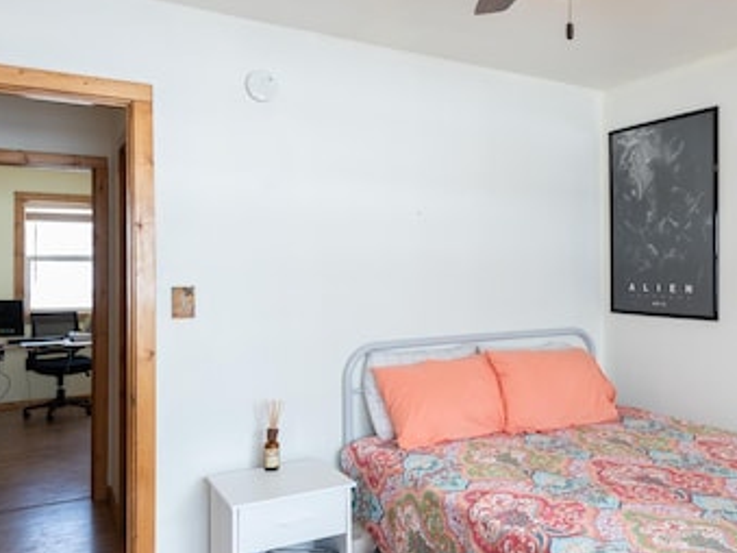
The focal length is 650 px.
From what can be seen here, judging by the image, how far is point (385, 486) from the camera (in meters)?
2.54

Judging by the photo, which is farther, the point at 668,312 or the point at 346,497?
the point at 668,312

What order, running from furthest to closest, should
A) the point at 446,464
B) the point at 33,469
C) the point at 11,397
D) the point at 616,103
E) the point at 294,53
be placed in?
the point at 11,397
the point at 33,469
the point at 616,103
the point at 294,53
the point at 446,464

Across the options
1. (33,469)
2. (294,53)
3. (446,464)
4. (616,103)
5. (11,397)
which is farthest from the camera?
(11,397)

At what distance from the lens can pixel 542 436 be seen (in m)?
2.78

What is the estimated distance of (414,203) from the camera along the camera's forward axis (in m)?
3.19

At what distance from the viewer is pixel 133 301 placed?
2649 millimetres

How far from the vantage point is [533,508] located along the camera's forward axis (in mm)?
1954

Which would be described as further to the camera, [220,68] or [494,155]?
[494,155]

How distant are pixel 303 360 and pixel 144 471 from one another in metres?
0.74

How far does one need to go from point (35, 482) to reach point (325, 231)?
10.3 ft

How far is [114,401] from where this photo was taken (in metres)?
4.11

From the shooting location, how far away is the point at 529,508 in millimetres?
1960

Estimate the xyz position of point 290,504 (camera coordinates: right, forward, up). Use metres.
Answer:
(-0.27, 2.45, -0.83)

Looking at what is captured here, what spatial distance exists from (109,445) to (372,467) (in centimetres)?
229

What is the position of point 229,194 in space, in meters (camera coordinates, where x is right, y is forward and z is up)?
(-0.56, 2.80, 0.34)

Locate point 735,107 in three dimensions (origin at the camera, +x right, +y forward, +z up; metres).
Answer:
(1.76, 2.89, 0.81)

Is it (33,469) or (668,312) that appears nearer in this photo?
(668,312)

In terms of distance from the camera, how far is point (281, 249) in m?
2.89

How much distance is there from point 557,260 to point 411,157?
3.44 feet

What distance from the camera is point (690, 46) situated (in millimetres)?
2880

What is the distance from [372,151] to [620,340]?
178cm

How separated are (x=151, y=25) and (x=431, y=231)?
1.49 metres
